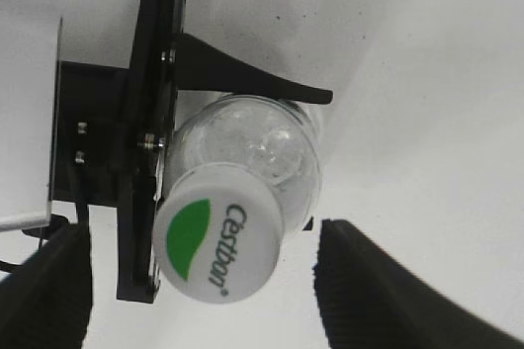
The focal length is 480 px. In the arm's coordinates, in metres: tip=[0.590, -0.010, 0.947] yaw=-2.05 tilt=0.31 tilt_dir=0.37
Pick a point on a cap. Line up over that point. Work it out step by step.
Cap: at (218, 235)
Spot straight below the gripper: (205, 258)
Error right in the image: about 0.004 m
Error up in the image: about 0.009 m
Image right, in the arm's axes = (cos(yaw), sin(yaw)) = (cos(-2.05), sin(-2.05)) = (-0.461, -0.887)
Image up, in the arm's axes = (-sin(yaw), cos(yaw)) = (0.887, -0.461)
Move = error right * image right + error up * image up = 0.004 * (-0.461, -0.887) + 0.009 * (0.887, -0.461) = (0.006, -0.008) m
Goal = tip + move = (0.590, -0.010) + (0.006, -0.008) = (0.596, -0.018) m
Length of the move = sqrt(0.006^2 + (-0.008)^2) = 0.010 m
Lined up to begin with (within 0.02 m)? 0.010 < 0.02, so yes
